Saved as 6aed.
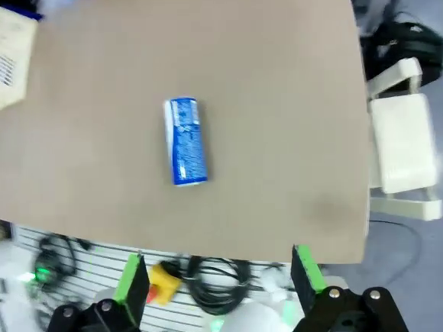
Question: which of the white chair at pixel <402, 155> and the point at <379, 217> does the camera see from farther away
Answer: point at <379, 217>

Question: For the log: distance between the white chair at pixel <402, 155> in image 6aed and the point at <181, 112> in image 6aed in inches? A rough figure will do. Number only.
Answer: 27

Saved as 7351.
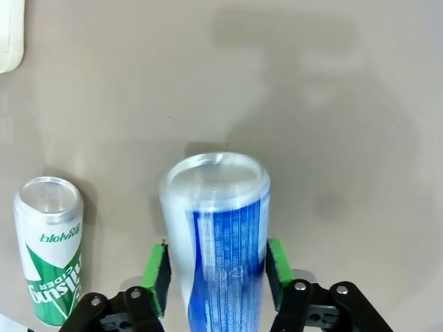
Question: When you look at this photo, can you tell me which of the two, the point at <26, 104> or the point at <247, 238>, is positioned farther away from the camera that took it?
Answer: point at <26, 104>

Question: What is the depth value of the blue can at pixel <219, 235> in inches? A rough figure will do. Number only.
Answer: 4

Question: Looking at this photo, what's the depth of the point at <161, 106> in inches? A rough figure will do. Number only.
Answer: 6

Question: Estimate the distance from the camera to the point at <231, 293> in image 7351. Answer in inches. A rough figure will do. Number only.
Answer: 5

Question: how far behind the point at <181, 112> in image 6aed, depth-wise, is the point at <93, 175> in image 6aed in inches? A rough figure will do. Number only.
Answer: 5

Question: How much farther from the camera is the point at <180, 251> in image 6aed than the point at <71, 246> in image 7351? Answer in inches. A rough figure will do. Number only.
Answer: 11

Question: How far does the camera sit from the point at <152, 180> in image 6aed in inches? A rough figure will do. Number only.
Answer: 18

